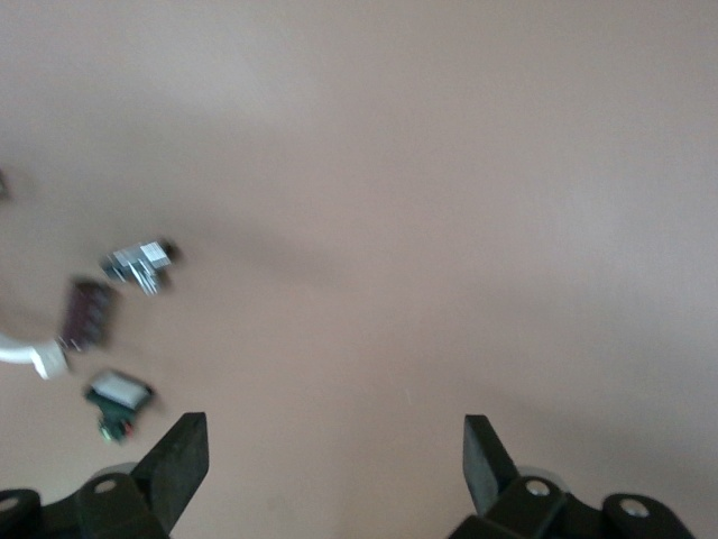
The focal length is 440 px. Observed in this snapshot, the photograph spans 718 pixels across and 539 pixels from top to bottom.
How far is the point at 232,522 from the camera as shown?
0.435 m

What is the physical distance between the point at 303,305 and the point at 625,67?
0.310 m

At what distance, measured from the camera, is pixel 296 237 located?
14.53 inches

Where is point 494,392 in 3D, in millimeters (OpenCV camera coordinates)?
(114, 103, 377)

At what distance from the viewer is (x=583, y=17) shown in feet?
1.027

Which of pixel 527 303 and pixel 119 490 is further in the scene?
pixel 527 303

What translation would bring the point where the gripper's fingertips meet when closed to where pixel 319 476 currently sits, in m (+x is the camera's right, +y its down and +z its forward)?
(-0.031, 0.131, 0.249)

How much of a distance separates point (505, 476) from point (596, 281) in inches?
11.19

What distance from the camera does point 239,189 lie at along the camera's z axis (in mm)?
366

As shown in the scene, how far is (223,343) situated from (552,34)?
36.7 centimetres

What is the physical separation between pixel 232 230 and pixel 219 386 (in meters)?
0.148

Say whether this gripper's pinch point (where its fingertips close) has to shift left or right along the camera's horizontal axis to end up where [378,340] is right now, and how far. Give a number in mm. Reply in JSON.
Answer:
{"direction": "right", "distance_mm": 24}

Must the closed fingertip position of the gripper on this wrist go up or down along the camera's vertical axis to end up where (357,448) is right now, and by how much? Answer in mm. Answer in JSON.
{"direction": "down", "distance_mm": 99}

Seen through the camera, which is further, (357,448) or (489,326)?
(357,448)

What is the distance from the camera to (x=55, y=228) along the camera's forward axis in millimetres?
392

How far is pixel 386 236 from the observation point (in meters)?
0.361

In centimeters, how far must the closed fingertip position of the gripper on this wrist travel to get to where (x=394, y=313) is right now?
21.4

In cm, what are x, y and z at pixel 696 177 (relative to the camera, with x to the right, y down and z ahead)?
(25.2, -7.3, 32.6)

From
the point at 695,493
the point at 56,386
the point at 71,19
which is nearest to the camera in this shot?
the point at 71,19

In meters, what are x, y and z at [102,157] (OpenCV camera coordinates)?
(-0.225, -0.101, 0.374)

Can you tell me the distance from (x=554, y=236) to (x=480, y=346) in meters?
0.109

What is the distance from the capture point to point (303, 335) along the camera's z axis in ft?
1.266

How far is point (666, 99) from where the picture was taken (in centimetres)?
31.8

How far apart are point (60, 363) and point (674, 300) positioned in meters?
0.547

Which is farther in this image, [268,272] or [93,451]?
[93,451]

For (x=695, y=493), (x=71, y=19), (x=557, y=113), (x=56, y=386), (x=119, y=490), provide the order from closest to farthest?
(x=119, y=490)
(x=557, y=113)
(x=71, y=19)
(x=695, y=493)
(x=56, y=386)

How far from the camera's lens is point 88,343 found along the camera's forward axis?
1.289ft
